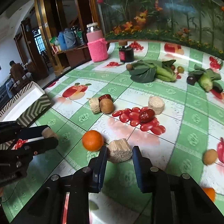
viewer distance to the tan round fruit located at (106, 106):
18.4 cm
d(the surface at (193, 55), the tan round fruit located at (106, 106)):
42.6 cm
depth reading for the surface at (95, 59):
43.7 cm
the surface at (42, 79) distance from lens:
299.1 cm
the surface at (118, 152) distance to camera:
10.8 cm
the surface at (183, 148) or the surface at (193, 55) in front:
the surface at (183, 148)
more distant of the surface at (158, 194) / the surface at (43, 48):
the surface at (43, 48)
